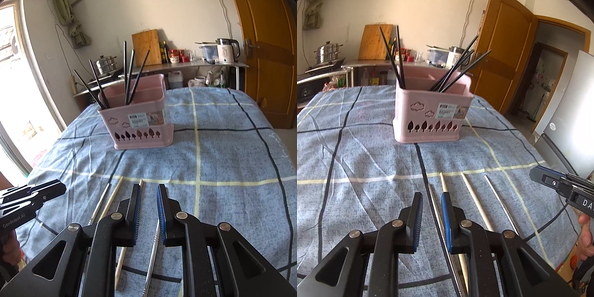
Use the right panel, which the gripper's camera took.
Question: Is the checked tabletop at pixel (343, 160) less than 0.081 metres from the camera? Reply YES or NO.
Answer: NO

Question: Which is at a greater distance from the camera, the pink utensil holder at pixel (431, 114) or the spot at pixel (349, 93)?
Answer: The spot at pixel (349, 93)

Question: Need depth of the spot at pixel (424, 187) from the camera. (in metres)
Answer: Approximately 0.204 metres

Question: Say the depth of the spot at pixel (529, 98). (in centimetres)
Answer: Approximately 294.8 centimetres

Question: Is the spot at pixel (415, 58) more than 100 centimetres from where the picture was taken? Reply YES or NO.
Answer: YES

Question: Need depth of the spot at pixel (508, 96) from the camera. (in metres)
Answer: Approximately 1.690 metres

